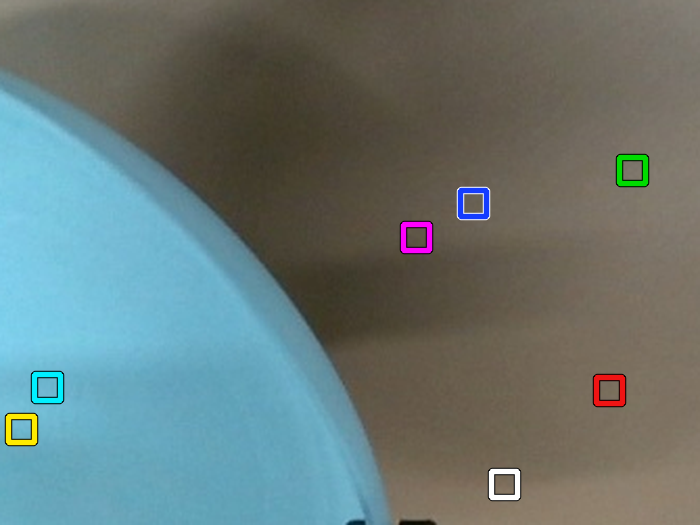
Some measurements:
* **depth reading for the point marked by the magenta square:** 27 cm.
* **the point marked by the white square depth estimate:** 31 cm.
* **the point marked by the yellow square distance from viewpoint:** 21 cm.
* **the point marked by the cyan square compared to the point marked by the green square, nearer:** The point marked by the cyan square.
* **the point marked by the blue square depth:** 26 cm.
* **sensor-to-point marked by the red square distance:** 29 cm.
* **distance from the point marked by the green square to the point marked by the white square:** 14 cm.
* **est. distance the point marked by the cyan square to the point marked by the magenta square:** 12 cm.
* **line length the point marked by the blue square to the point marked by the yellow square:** 14 cm.
